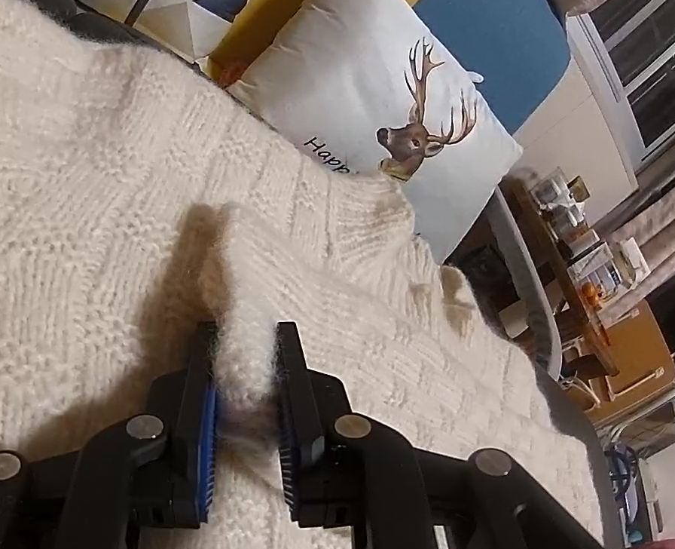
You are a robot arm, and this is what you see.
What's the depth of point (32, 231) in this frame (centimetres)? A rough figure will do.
9
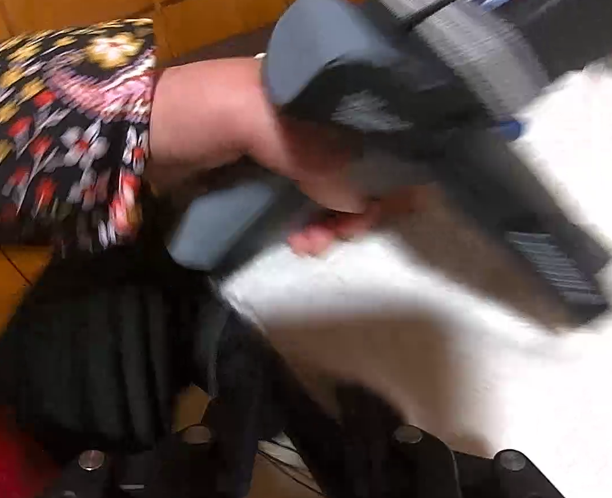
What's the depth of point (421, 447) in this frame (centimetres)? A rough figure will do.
7
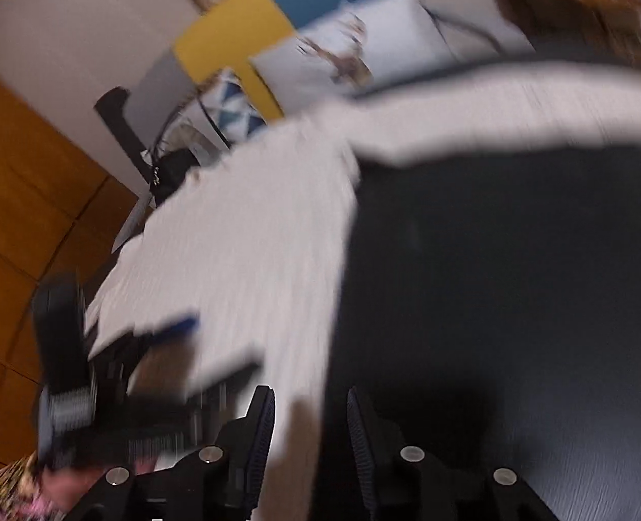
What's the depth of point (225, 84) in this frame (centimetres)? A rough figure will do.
82
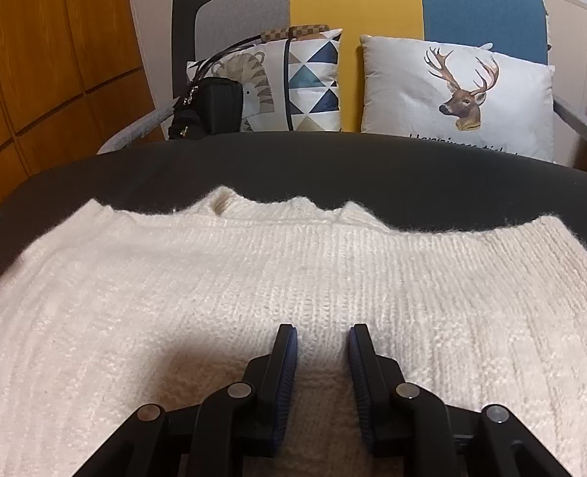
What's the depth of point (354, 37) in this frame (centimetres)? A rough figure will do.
67
